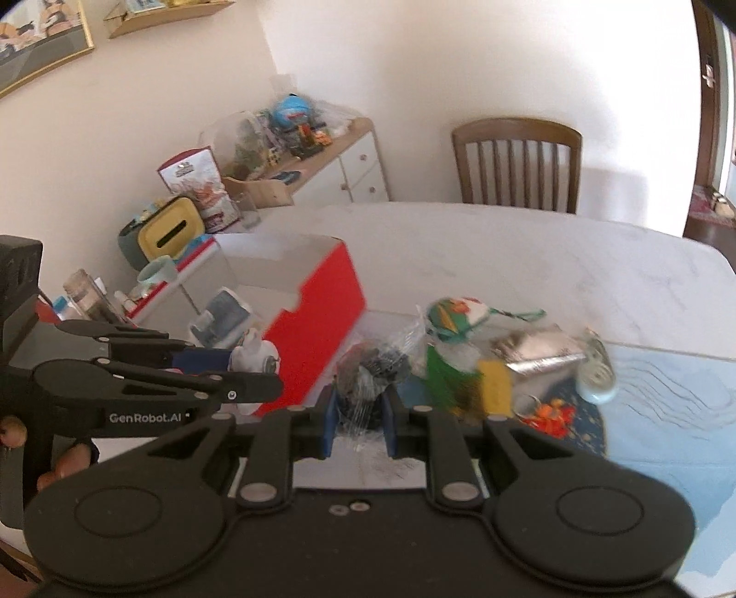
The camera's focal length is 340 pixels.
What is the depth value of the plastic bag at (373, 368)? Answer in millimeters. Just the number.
134
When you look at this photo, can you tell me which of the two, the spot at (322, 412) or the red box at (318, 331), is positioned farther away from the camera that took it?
red box at (318, 331)
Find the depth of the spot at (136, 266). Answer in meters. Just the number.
0.714
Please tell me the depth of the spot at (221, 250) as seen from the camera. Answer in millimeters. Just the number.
557
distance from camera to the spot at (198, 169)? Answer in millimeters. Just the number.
718
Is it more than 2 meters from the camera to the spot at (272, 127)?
No.
